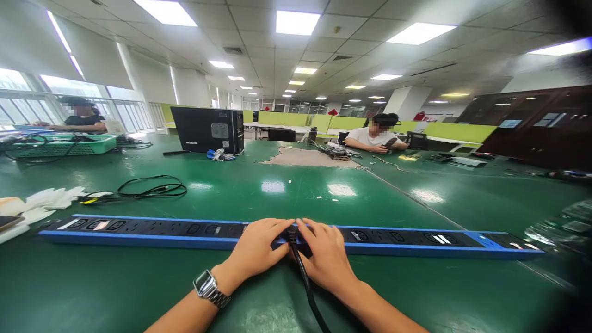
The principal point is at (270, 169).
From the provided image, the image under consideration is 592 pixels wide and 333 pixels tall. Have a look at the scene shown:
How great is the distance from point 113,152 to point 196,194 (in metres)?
0.957

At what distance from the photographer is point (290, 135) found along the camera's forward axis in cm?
216.8

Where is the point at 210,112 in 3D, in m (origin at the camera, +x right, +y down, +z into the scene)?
(-0.361, -0.452, 0.871)

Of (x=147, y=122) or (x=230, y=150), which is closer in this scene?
(x=230, y=150)

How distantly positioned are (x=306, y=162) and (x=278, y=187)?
43.1 centimetres

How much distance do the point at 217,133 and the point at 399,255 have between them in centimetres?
105.3

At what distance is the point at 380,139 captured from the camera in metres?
1.665

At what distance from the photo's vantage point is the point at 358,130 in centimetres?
166.3

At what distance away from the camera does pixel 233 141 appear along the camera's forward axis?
959 millimetres

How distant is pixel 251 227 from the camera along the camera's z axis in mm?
298

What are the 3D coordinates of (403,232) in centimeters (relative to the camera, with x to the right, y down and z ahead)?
(32.3, 20.4, 35.5)

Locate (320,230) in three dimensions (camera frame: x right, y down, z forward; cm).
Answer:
(10.2, 16.6, 29.9)

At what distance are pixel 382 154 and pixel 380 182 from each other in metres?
1.011

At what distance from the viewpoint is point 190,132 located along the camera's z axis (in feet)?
3.190

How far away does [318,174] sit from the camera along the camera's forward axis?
775mm

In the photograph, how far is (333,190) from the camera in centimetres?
61.4

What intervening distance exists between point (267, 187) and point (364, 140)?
5.468ft

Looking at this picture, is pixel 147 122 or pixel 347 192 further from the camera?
pixel 147 122

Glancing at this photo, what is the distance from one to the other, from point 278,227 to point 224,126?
0.869 metres

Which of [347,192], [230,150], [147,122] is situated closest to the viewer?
[347,192]

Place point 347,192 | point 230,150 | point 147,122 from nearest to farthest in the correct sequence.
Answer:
point 347,192
point 230,150
point 147,122

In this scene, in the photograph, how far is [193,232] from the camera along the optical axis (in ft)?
1.033
